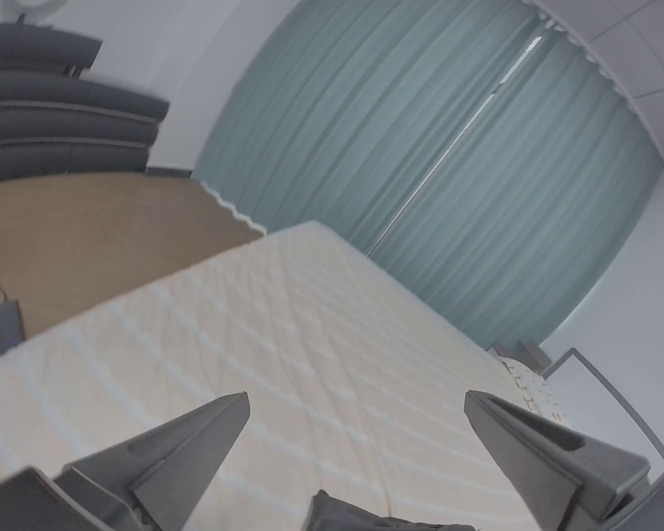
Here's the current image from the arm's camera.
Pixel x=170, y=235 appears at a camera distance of 1.14m.
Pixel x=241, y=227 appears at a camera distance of 1.74m.
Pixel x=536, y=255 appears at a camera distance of 1.36m.
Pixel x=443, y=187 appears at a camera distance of 1.44m.
